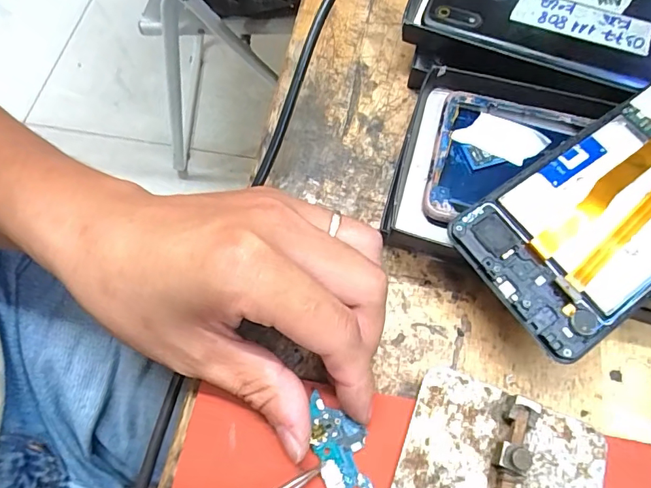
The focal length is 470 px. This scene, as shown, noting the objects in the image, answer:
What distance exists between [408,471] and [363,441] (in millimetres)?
21

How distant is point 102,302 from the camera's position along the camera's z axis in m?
0.187

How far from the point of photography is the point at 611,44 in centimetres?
24.2

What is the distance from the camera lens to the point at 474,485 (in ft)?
0.636

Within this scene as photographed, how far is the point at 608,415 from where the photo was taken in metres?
0.211

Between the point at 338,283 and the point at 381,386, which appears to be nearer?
the point at 338,283

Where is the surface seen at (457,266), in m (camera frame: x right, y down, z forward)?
(0.067, 0.011, 0.237)

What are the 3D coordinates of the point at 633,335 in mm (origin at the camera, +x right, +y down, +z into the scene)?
(146, 43, 223)

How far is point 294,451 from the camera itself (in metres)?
0.191

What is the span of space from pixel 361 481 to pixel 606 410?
11.4cm

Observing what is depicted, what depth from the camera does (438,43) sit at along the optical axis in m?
0.258

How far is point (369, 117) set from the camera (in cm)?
27.2

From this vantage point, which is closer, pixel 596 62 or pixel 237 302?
pixel 237 302

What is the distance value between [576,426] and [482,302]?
0.064 metres

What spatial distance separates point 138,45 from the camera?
115.4 cm

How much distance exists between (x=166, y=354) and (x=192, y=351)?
0.010m

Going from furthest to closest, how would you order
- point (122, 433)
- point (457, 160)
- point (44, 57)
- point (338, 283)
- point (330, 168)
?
point (44, 57), point (122, 433), point (330, 168), point (457, 160), point (338, 283)

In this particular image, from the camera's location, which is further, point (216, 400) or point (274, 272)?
point (216, 400)

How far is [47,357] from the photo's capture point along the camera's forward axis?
12.81 inches

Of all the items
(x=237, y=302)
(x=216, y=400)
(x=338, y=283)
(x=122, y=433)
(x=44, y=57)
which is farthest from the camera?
(x=44, y=57)

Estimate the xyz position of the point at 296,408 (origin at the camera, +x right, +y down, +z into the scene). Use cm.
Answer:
(-1.1, 6.5, 19.2)

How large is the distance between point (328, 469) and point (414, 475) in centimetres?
3.5

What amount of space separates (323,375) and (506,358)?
0.086 m
